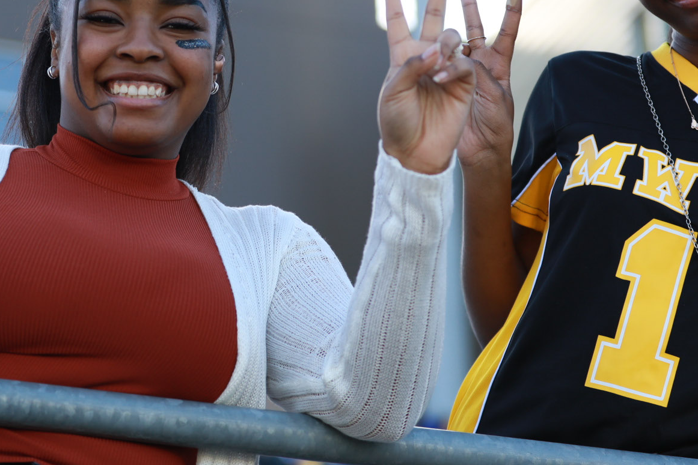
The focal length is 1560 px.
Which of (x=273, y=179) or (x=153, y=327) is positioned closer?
(x=153, y=327)

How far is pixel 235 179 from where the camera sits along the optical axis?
1075 cm

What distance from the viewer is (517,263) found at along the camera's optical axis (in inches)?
100

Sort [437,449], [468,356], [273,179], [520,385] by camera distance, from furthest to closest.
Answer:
[468,356], [273,179], [520,385], [437,449]

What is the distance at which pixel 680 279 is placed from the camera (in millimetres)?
2380

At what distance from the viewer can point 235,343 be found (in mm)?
2152

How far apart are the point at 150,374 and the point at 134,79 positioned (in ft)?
1.58

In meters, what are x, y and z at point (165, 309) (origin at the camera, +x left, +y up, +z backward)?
(0.25, -0.10, -2.11)

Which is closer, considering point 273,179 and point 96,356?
point 96,356

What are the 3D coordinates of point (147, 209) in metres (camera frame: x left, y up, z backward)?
(0.30, 0.03, -2.29)

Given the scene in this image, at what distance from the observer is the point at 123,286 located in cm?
209

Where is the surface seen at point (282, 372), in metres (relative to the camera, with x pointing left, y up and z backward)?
(0.10, -0.20, -2.26)

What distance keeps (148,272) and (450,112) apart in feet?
1.52

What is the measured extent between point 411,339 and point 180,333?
31 cm

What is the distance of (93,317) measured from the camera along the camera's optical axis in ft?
6.71

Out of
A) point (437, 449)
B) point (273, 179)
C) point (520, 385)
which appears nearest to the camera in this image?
point (437, 449)

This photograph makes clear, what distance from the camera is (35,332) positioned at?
2017mm

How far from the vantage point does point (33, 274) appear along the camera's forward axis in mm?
2045

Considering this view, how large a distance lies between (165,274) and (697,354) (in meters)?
0.80

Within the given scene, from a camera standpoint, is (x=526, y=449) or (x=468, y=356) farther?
(x=468, y=356)

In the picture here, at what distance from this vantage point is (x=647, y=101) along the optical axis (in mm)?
2550

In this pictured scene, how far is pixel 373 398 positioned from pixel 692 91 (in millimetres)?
901

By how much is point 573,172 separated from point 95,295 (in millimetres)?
812
